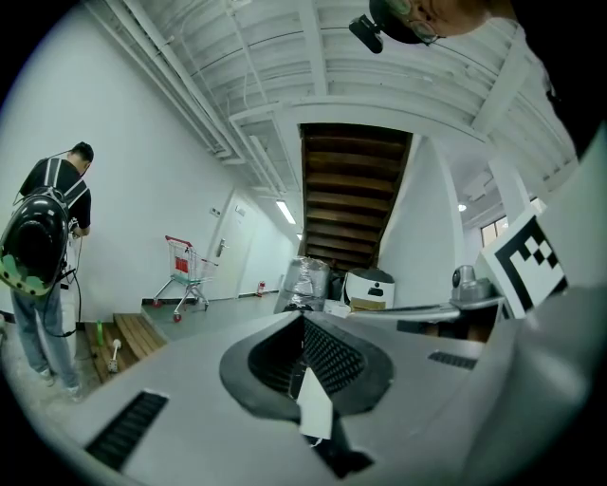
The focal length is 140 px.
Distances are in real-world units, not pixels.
Report the point-to-point distance between pixel [325, 160] and pixel [238, 307]. Tell me briefly.
Answer: roughly 2.78m
What distance separates pixel [248, 132] from the camera? Answer in a sentence.
Answer: The depth is 1.66m.
in the picture how much farther away pixel [257, 153] is than pixel [428, 289]
Answer in a sentence.
Answer: That's about 0.87m.
At what distance from the camera does pixel [316, 182] appear? Tell me briefly.
Answer: Estimated at 1.82m.
Please determine whether pixel [325, 160] is closer to the camera than pixel [238, 307].
Answer: yes
Quick one: depth of pixel [387, 187]? Tell me briefly.
Answer: Estimated at 1.61m.
What is the direct line distance between pixel [257, 153] and pixel [316, 182]? Tell me briefly.
Answer: Roughly 0.93m in a straight line.
